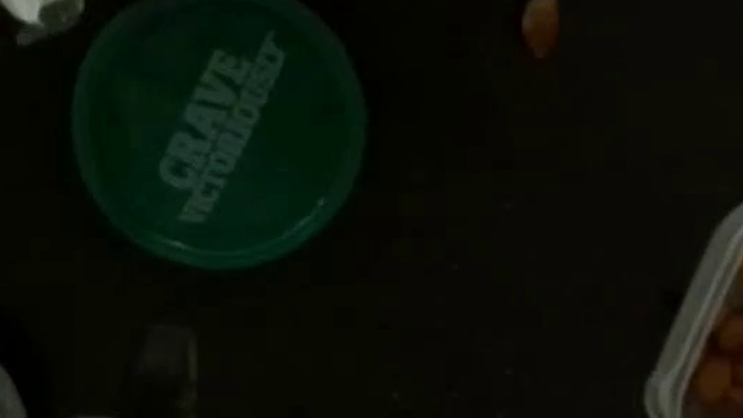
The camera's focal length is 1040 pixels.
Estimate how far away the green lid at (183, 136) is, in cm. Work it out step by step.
Real span ≈ 8.8 cm
Edges: (79, 171), (359, 78)
Apparent span = √((359 − 79)² + (171 − 78)²) = 295 px
Distance from the camera = focal length × real span / apparent span = 1040 × 8.8 / 295 = 31.0 cm
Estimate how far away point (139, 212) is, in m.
0.316
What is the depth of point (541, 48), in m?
0.308
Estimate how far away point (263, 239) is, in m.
0.319
